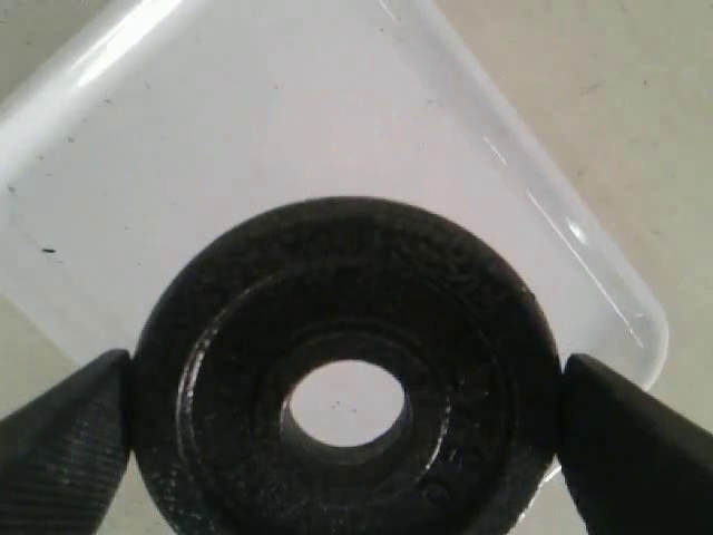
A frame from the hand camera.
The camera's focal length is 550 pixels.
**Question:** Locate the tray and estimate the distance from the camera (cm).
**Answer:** column 279, row 112, 22.0 cm

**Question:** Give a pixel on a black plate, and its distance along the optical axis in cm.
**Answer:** column 345, row 256, 9.3 cm

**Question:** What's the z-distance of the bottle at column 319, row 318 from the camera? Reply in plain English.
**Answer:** This image doesn't seem to have a bottle in it.

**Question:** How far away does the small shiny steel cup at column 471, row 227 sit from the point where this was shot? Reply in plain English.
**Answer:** I can't spot any small shiny steel cup.

